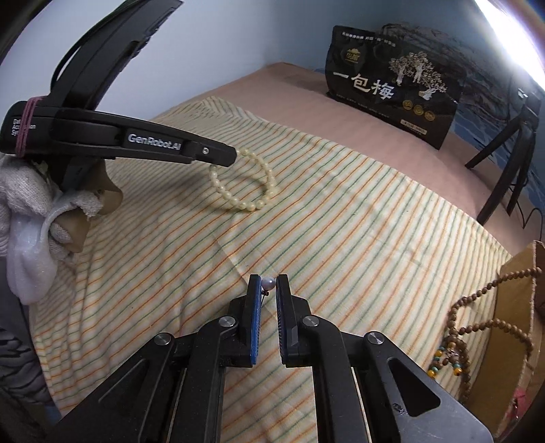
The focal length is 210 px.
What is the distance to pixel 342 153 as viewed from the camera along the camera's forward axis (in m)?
0.217

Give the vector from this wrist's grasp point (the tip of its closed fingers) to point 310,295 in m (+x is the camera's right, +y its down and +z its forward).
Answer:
(0.027, 0.010, 0.005)

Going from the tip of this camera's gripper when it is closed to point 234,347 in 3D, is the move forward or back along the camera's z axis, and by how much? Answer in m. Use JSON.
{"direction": "back", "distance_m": 0.061}

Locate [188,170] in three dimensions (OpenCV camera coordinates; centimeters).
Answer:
(-8.9, -6.3, 21.5)

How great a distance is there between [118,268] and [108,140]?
13.4 cm

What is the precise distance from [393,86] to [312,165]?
0.219m

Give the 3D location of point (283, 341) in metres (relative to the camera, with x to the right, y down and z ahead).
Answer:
(0.006, 0.044, 0.073)

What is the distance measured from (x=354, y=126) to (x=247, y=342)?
29.7 cm

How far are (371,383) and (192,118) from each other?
1.207 ft

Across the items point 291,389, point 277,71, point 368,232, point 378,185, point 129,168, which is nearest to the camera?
point 291,389

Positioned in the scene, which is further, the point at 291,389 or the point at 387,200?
the point at 387,200

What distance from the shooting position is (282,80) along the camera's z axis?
0.386 m

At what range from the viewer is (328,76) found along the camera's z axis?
29.4cm

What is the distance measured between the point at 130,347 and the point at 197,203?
0.461 feet

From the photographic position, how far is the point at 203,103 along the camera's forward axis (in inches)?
12.43

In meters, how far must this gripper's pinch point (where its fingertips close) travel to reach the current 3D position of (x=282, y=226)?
0.053

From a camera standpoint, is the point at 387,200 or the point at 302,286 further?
the point at 387,200

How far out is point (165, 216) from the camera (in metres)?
0.181

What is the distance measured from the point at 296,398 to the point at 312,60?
0.773 meters

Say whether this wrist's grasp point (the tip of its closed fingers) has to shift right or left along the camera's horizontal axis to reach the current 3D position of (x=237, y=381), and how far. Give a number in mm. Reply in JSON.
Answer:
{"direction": "left", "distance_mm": 21}

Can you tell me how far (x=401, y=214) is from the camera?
166mm

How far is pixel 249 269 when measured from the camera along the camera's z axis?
5.83 inches

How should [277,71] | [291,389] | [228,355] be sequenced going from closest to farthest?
[228,355] → [291,389] → [277,71]

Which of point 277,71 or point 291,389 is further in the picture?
point 277,71

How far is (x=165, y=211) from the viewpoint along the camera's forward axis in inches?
7.28

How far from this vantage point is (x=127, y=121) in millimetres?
67

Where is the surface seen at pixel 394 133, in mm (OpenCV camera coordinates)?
(194, -143, 255)
